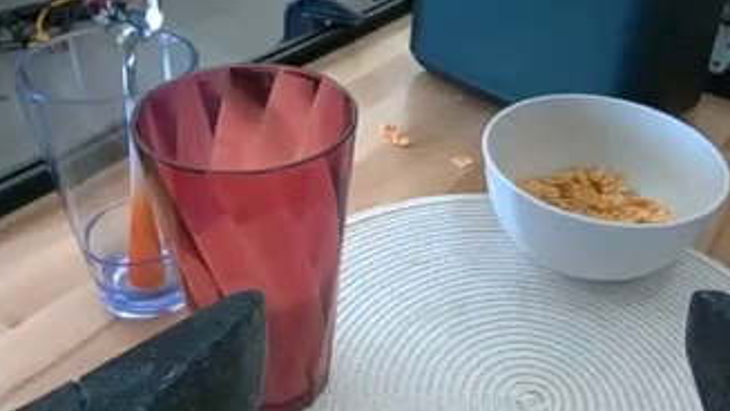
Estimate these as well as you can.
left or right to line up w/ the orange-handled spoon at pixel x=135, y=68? Left
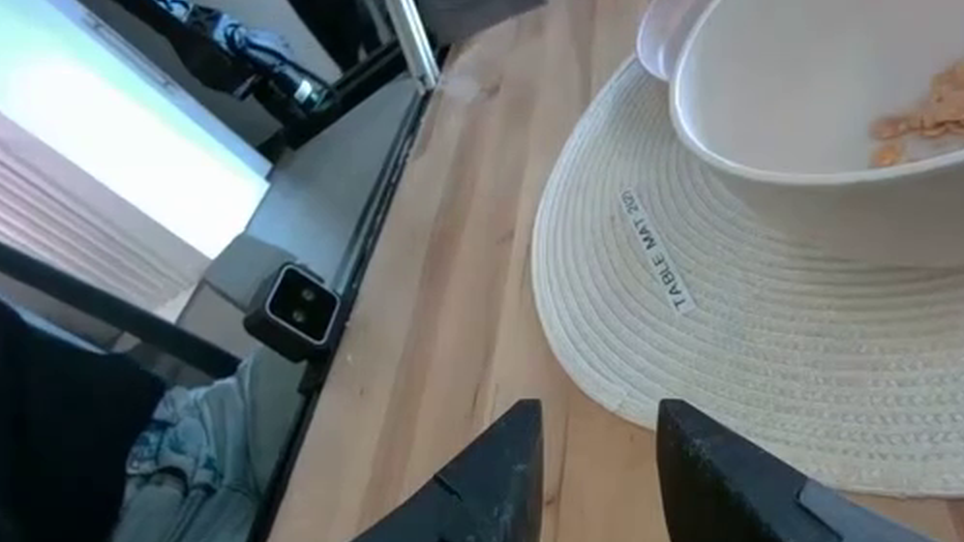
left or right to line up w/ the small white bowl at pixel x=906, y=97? Right
